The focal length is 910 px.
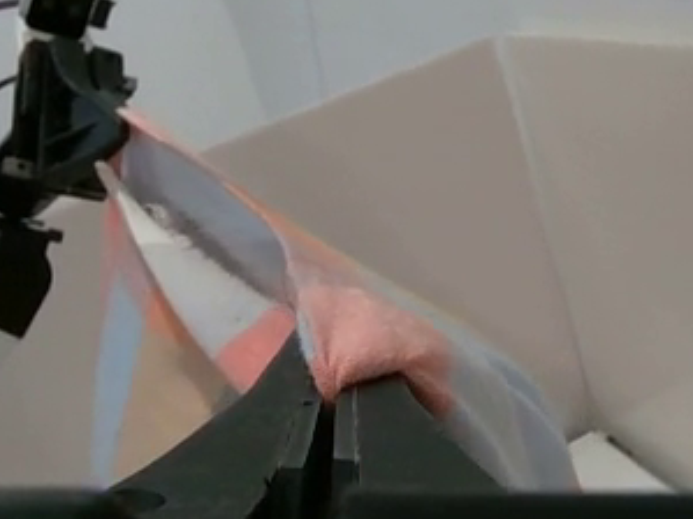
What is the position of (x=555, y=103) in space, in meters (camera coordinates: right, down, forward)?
(0.224, -0.168, 0.963)

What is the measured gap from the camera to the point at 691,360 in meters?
0.936

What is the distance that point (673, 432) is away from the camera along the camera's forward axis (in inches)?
40.98

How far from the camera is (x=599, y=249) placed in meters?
1.012

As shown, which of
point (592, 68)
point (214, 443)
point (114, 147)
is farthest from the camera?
point (592, 68)

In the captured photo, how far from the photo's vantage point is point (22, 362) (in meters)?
0.903

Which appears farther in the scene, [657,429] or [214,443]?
[657,429]

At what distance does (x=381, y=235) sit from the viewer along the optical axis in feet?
3.422

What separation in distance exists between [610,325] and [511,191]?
19.7cm

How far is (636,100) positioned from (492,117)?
0.242 m

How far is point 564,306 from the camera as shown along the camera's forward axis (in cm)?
115.4

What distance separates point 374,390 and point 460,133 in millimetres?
955

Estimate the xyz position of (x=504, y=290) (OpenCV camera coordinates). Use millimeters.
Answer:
(195, 38, 1118)

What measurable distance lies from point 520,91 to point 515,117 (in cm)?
3.9

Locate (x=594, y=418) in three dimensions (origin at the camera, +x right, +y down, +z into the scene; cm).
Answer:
(33.2, 21.1, 121.5)

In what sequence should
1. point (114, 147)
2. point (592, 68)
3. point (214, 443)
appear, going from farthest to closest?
point (592, 68) > point (114, 147) > point (214, 443)

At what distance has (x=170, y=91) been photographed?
208.1 centimetres

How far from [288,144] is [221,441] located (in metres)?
0.896

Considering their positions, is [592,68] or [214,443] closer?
[214,443]

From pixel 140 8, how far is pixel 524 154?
1.227m

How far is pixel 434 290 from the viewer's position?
3.565 feet

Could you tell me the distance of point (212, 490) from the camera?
7.8 centimetres
